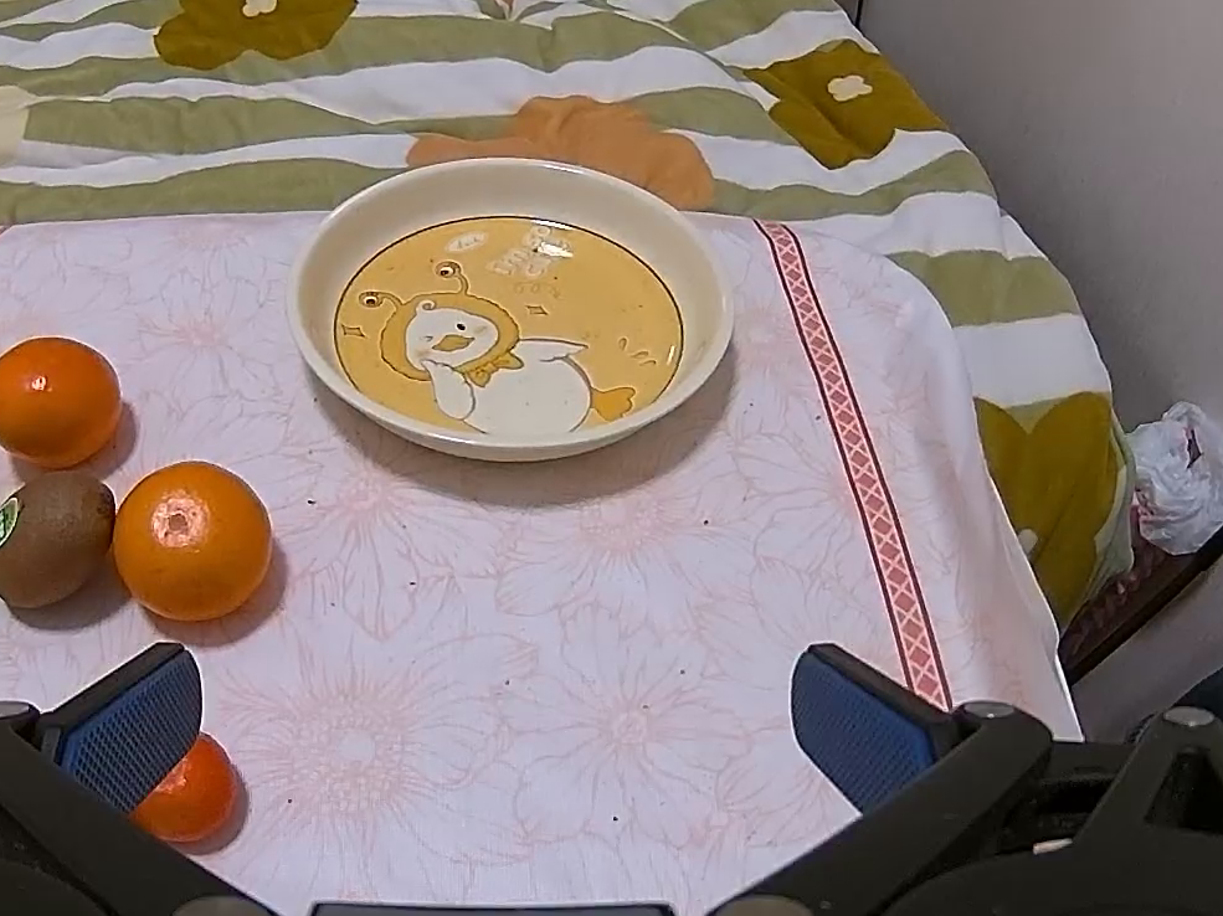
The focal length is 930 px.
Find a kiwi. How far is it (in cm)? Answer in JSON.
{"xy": [51, 535], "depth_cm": 30.6}
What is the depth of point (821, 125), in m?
0.91
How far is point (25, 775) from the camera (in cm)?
7.5
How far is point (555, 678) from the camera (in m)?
0.32
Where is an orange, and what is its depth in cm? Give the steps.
Pixel: (189, 546)
Edges: (157, 472), (228, 613)
Size in the image = √((228 - 157)² + (613 - 472)²) = 158 px
Physical size ≈ 5.7 cm
Distance = focal length × physical size / size in the image = 930 × 5.7 / 158 = 33.6 cm
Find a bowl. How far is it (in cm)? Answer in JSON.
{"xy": [486, 305], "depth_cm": 44.0}
